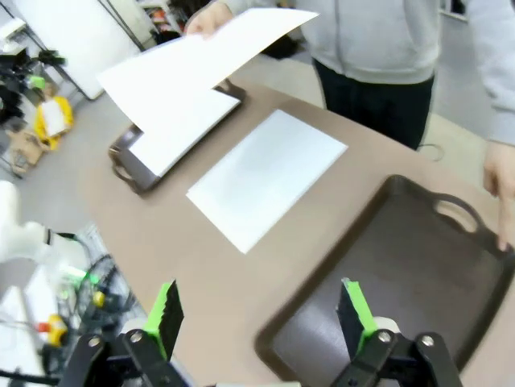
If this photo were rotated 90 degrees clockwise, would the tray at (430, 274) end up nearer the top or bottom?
bottom
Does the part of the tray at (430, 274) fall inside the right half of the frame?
yes
